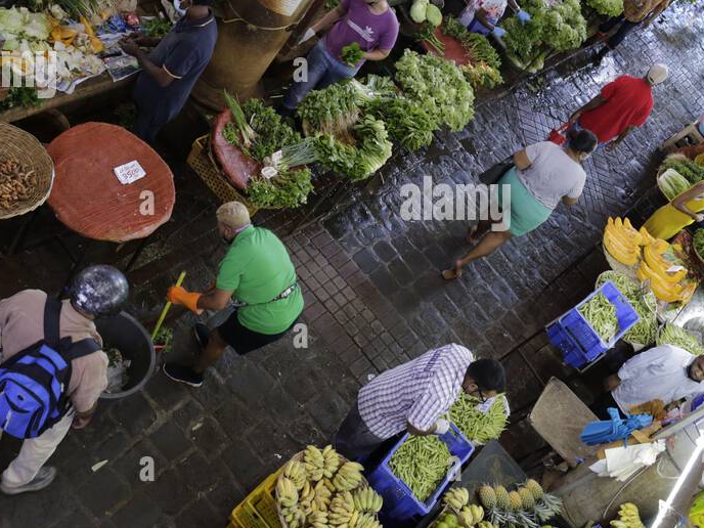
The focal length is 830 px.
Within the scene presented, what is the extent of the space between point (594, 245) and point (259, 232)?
572 cm

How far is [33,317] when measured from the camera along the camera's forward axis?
507 cm

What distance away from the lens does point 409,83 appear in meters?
9.13

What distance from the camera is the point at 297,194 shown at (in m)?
7.67

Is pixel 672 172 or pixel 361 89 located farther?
pixel 672 172

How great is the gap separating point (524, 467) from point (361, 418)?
7.72 feet

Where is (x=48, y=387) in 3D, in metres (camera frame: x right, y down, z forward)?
(-1.71, 0.70, 5.02)

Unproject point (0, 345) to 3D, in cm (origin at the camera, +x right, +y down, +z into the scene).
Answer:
(-203, 47, 518)

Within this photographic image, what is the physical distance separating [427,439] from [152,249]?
9.85ft

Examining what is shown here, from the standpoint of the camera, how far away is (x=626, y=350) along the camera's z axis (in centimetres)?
908

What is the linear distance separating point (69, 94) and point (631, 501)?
5.87m

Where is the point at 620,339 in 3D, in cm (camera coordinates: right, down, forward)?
(291, 82, 877)

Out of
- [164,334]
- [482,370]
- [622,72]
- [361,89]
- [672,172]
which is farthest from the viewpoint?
[622,72]

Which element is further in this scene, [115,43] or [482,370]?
[115,43]

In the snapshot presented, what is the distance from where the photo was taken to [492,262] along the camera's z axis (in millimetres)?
9466

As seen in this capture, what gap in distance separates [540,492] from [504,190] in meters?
3.12

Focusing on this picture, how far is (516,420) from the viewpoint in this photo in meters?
8.31

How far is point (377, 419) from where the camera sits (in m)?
6.23

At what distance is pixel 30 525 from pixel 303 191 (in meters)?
3.45

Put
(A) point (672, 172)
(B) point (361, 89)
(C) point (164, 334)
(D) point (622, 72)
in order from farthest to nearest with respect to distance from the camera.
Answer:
(D) point (622, 72)
(A) point (672, 172)
(B) point (361, 89)
(C) point (164, 334)

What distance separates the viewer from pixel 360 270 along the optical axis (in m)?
8.56

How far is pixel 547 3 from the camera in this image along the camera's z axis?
1171 centimetres

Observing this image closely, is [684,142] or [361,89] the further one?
[684,142]
